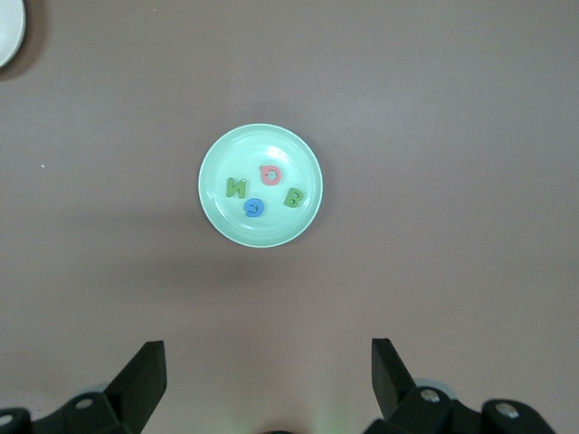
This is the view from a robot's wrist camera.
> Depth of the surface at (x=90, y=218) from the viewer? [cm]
Around 59.4 centimeters.
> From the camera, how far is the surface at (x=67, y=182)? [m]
Around 0.584 meters.
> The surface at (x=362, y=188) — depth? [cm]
Around 58.3 centimeters.
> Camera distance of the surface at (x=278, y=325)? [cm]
Around 62.6 centimeters.
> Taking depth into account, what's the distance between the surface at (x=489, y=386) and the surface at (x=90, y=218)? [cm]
Around 78.1 centimeters.
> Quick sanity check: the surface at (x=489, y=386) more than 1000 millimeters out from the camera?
No.
